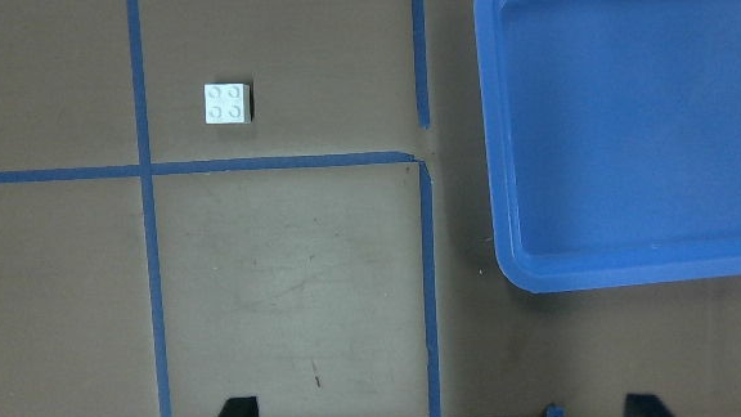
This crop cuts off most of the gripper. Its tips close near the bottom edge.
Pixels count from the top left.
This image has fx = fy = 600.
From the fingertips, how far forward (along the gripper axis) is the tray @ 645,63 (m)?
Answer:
Close to 0.350 metres.
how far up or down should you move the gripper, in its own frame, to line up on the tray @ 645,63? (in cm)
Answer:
The up/down offset of the tray @ 645,63 from the tool axis, in the tool frame, is 12.1 centimetres up.
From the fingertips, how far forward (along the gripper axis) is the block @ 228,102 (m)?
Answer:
Close to 0.348 metres.
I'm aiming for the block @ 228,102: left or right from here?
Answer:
I'm going with left.
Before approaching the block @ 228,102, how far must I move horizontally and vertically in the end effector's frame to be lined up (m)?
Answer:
Move 0.157 metres to the left and 0.090 metres up.
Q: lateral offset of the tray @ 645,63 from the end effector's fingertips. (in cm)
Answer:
Should be 18.9 centimetres to the right.
